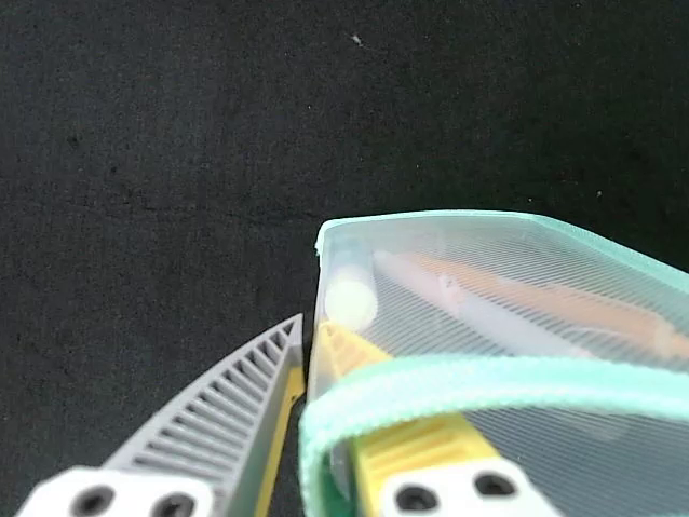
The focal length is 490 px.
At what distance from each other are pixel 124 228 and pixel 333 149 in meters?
0.11

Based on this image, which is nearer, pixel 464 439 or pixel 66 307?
pixel 464 439

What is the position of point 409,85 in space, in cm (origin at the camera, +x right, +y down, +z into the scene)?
(3.2, -8.6, 24.4)

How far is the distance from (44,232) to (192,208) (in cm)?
7.6

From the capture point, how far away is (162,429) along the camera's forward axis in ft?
0.30

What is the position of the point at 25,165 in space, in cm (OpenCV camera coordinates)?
(-16.0, -4.7, 24.3)

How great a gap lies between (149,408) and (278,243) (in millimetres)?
107

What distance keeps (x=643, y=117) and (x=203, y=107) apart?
21.8cm

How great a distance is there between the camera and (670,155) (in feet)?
0.81

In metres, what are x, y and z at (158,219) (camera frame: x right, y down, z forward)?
(-0.094, -0.020, 0.245)

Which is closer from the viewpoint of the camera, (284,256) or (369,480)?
(369,480)

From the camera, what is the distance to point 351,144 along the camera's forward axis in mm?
244

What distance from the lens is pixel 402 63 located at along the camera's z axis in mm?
243

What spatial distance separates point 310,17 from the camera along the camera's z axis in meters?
0.24

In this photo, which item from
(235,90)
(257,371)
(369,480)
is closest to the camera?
(369,480)

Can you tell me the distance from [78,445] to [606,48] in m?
0.33

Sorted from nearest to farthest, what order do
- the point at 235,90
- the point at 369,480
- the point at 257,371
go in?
the point at 369,480 < the point at 257,371 < the point at 235,90

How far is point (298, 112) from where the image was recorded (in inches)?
9.56

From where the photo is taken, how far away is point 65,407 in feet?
0.82

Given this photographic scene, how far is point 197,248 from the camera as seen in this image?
0.25m

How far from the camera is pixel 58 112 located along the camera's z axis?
0.24 m

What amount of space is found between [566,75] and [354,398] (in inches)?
8.74
